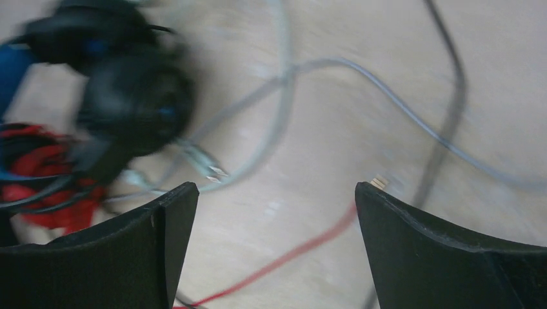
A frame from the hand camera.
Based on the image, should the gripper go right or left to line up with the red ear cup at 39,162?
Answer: left
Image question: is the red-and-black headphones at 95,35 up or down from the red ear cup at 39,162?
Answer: up
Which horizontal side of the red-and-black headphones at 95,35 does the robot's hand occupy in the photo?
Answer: right
